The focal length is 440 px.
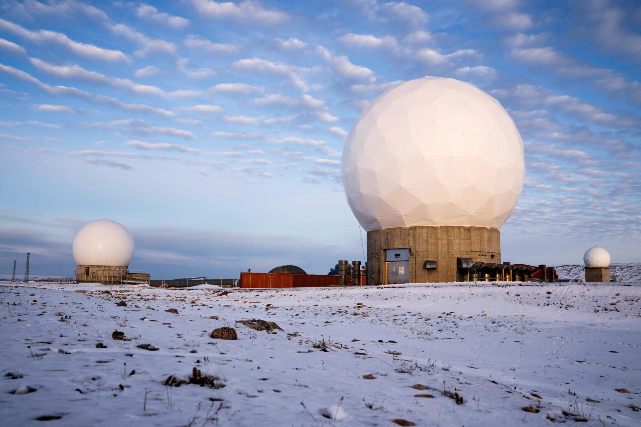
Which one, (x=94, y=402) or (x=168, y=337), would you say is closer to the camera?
(x=94, y=402)

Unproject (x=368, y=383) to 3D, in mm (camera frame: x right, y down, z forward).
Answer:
(568, 2016, 5188)

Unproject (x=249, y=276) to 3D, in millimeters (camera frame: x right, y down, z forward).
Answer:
(-6420, 5714, 39469)

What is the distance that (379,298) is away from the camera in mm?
21859

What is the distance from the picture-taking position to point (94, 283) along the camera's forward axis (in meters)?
51.1

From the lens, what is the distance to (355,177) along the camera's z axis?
113ft

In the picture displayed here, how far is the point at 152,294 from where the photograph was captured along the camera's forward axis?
30625 millimetres

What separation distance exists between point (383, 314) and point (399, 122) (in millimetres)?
19968

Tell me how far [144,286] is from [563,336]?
4125 cm

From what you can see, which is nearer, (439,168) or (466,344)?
(466,344)

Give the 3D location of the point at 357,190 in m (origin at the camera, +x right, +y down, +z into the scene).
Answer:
(2.95, -1.85, 34.81)

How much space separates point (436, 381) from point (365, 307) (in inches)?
539

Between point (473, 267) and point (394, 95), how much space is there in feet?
48.3

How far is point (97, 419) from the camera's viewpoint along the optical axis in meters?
3.17

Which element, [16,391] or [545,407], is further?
[545,407]

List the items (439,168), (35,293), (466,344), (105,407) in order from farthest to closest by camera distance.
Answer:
(439,168), (35,293), (466,344), (105,407)

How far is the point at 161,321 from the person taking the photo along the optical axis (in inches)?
345

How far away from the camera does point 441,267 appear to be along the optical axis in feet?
108

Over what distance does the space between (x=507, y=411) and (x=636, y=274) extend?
66403mm

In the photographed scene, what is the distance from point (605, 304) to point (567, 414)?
1485 cm

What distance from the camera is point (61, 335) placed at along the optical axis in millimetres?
6141

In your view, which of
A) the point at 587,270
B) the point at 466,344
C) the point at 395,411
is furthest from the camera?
the point at 587,270

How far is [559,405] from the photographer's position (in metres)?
4.97
